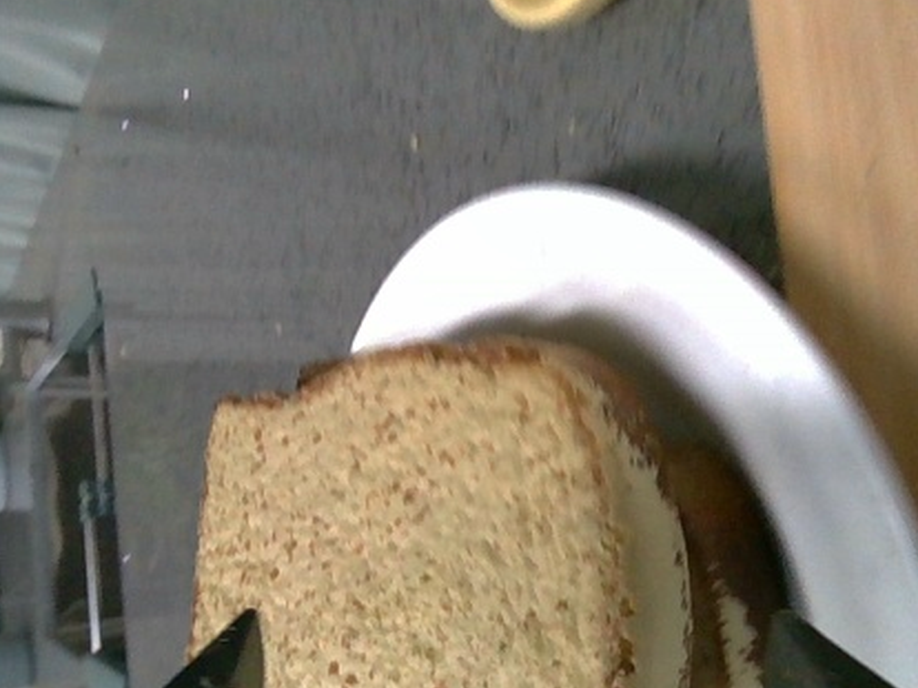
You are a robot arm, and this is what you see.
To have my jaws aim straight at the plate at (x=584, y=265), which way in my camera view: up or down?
Up.

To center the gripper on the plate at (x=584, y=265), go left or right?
Right.

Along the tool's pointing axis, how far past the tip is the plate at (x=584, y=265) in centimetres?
8.2 cm.

